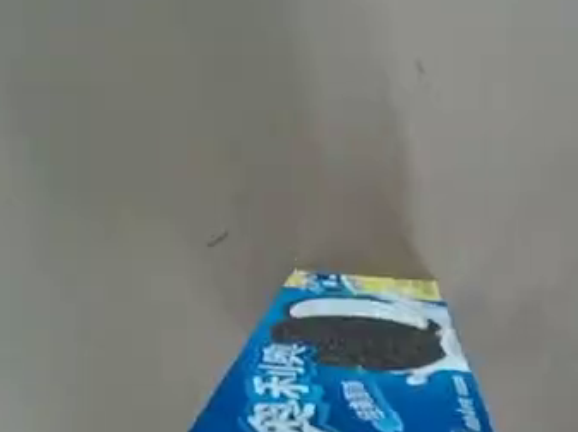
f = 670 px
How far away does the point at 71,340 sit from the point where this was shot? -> 295 mm
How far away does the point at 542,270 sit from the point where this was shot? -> 259 mm
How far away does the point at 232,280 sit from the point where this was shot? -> 280 mm
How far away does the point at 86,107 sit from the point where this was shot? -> 279 mm
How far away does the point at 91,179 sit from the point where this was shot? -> 283 mm
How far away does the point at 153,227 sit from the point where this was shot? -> 282 mm
